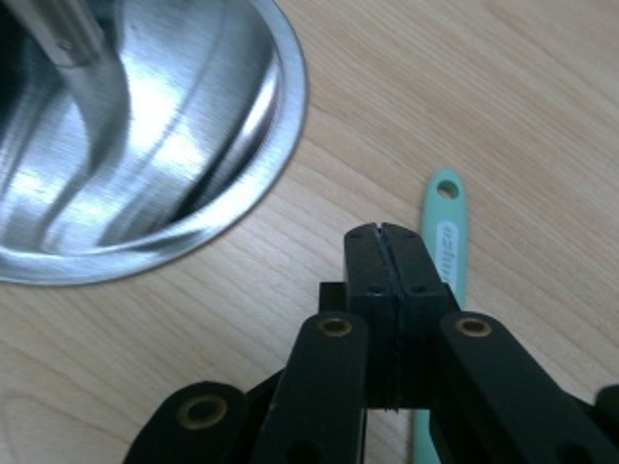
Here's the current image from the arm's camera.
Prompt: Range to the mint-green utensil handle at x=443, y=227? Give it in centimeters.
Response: 13.2 cm

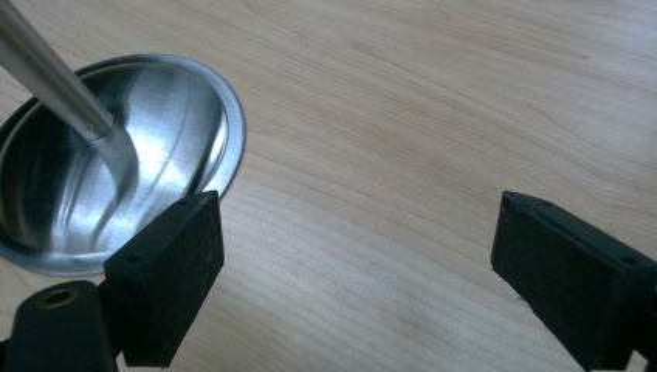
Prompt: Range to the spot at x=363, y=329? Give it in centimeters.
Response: 14.2 cm

